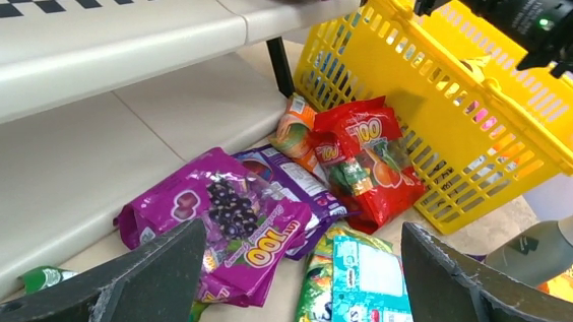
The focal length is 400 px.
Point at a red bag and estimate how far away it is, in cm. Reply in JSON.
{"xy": [356, 135], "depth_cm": 55.2}
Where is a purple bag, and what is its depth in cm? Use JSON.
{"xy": [287, 176], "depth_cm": 51.3}
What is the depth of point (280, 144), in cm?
53.8
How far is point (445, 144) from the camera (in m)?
0.56
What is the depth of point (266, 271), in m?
0.36
